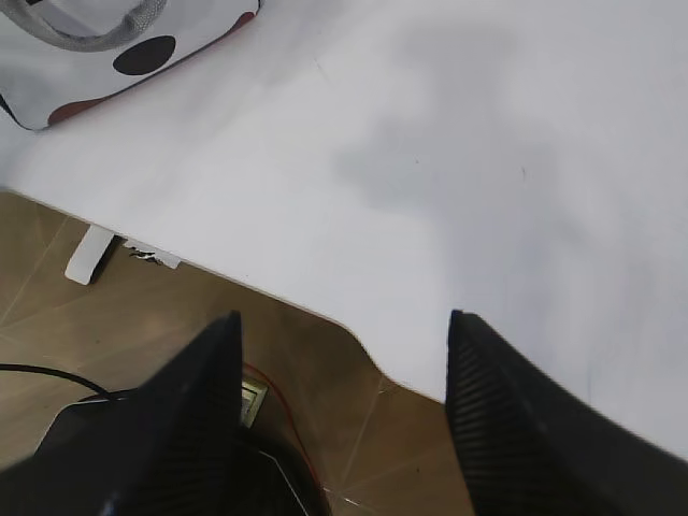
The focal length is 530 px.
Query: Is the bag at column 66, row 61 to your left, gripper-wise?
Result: yes
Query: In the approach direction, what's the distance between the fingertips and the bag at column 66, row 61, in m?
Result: 0.331m
